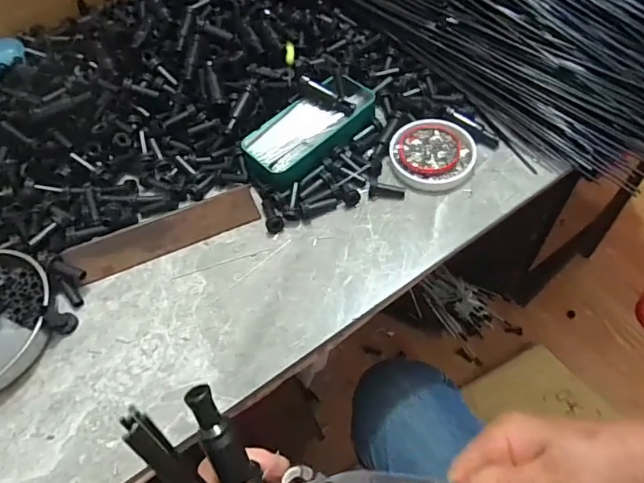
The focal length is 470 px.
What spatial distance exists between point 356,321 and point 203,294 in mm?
145

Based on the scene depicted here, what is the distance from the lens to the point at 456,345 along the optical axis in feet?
4.060

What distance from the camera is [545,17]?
54.0cm

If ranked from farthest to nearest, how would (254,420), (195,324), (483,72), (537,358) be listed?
(537,358) → (254,420) → (483,72) → (195,324)

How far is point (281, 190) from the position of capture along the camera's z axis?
1.624ft

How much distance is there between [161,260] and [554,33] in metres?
0.514

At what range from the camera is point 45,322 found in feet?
1.408

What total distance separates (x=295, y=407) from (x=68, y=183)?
737 millimetres

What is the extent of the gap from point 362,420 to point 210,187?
1.134ft

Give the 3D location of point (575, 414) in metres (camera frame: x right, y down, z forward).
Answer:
(0.613, 0.416, 1.136)

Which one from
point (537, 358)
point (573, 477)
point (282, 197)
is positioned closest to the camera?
point (573, 477)

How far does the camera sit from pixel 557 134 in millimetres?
502

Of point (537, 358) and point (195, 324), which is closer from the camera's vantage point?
point (195, 324)

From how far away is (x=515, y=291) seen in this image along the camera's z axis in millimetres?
1143

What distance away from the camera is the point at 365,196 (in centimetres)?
49.2

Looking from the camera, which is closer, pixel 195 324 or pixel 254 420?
pixel 195 324

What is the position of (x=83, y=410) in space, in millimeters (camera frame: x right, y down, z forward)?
(-194, 137, 411)

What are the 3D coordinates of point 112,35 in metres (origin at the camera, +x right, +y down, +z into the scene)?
(-0.256, -0.254, 0.581)

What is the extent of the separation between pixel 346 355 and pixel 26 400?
87.5 cm

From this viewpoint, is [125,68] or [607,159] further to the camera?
[125,68]

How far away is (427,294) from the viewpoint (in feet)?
4.165

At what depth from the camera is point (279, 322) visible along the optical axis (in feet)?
1.407

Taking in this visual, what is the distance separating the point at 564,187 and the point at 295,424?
2.416 ft
